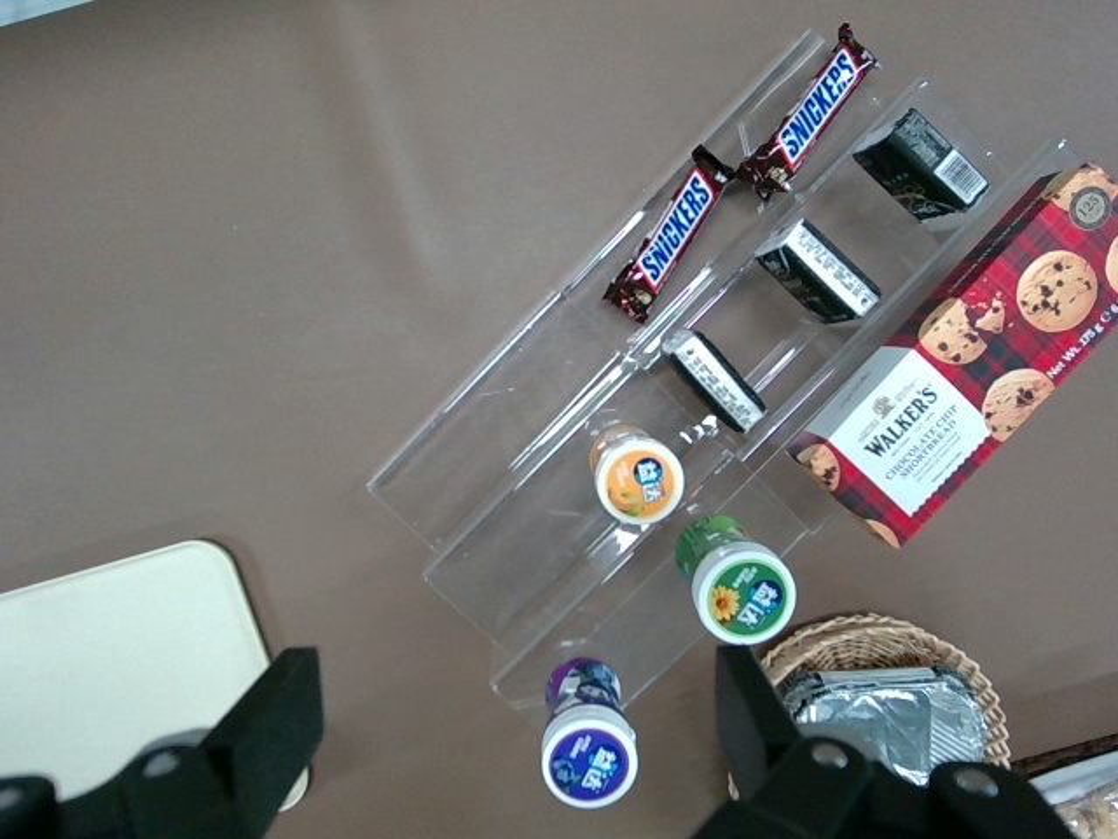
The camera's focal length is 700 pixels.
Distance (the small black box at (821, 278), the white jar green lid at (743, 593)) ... 7.8 inches.
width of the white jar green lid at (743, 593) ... 2.0 inches.
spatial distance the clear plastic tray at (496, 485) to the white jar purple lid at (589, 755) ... 9.5 inches.
